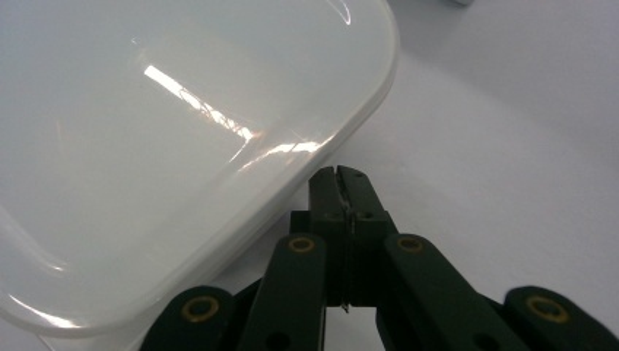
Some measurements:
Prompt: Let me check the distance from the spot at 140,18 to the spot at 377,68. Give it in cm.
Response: 12.4 centimeters.

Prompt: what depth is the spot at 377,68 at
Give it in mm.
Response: 161 millimeters.

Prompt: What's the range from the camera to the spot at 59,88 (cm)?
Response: 15.1 centimeters.

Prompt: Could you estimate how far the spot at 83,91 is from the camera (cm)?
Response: 14.7 centimeters.

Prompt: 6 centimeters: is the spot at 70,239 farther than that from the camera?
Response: Yes.

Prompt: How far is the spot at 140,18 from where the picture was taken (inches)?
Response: 6.4 inches.

